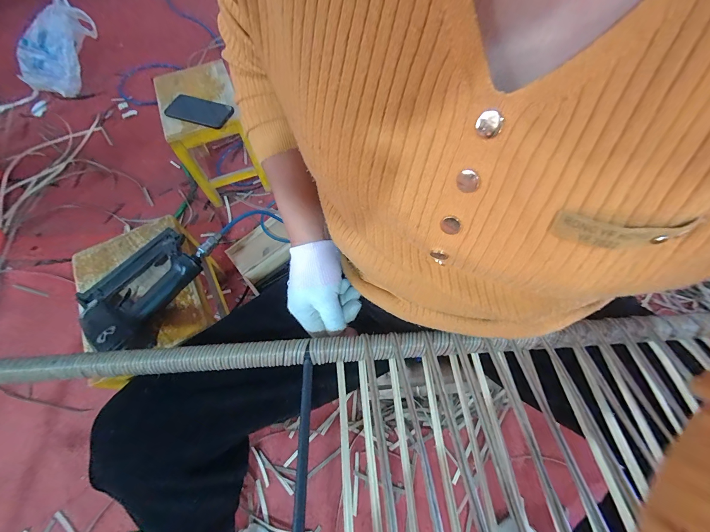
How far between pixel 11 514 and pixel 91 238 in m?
0.667

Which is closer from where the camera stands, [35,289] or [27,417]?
[27,417]

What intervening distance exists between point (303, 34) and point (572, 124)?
0.135m

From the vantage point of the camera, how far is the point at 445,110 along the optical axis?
149 millimetres

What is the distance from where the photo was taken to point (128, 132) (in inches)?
44.16

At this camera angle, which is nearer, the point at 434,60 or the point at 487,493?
the point at 434,60

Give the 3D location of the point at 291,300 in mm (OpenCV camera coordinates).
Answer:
(-74, 40, 349)

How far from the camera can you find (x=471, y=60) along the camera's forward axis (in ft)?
0.439

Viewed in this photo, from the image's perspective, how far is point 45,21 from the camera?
1084 mm

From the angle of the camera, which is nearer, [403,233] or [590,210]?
[590,210]

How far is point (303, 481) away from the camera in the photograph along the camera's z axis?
26.5 cm

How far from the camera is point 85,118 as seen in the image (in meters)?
1.130

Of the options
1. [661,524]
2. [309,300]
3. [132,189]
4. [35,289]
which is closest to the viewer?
[661,524]

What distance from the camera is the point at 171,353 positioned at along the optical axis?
32.7cm

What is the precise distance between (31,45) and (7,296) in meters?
1.020

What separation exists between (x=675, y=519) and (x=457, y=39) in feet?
0.891

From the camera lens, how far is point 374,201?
0.188 m

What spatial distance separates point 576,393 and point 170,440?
436mm

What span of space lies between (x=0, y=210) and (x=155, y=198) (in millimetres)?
455

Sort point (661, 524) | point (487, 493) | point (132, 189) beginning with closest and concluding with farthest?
1. point (661, 524)
2. point (487, 493)
3. point (132, 189)

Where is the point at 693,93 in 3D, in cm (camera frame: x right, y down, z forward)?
(12.0, -6.1, 10.7)

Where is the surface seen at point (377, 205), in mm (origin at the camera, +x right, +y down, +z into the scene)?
(14, -38, 189)

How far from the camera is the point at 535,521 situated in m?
0.587
